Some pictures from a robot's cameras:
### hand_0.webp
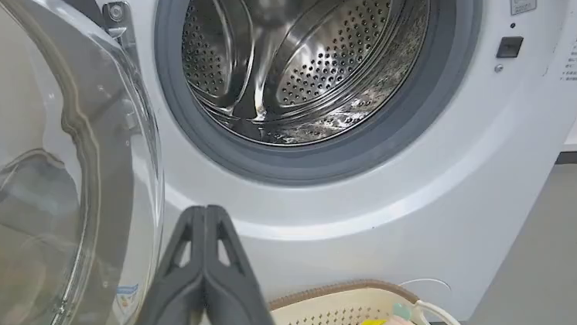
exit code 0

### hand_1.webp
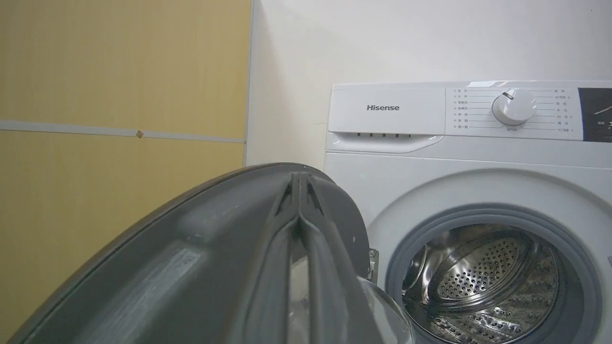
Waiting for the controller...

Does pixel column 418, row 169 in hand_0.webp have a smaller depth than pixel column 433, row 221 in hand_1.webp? No
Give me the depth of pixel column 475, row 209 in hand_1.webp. 15.1 inches
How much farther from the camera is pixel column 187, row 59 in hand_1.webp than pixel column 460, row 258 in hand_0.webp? 8.0 inches
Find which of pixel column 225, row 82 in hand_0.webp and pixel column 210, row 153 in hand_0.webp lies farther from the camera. Pixel column 225, row 82 in hand_0.webp
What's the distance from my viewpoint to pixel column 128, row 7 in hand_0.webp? 14.4 inches
